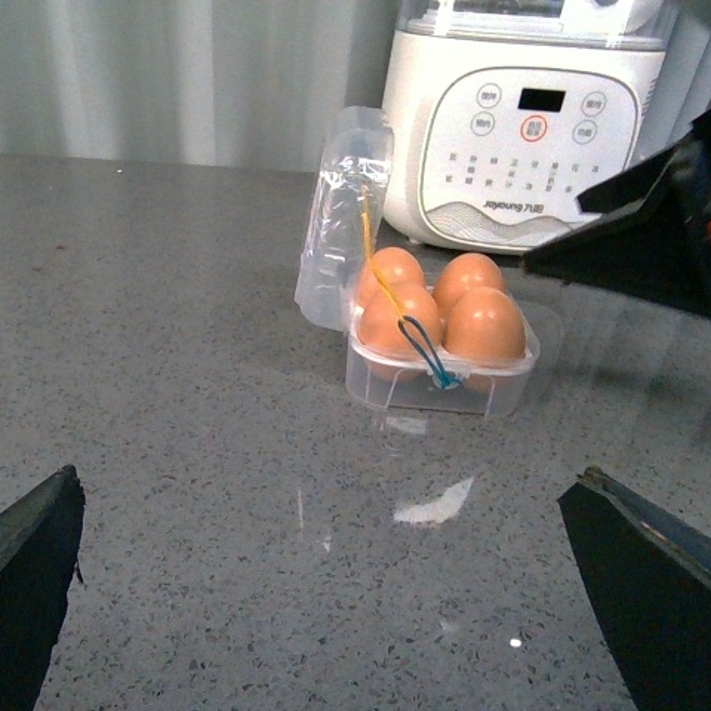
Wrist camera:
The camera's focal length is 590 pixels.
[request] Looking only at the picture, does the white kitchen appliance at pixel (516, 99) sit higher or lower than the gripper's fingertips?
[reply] In the picture, the white kitchen appliance at pixel (516, 99) appears higher than the gripper's fingertips.
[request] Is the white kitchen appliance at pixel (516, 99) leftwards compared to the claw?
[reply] no
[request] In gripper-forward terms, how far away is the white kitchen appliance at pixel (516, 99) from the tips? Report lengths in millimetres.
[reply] Still 386 millimetres.
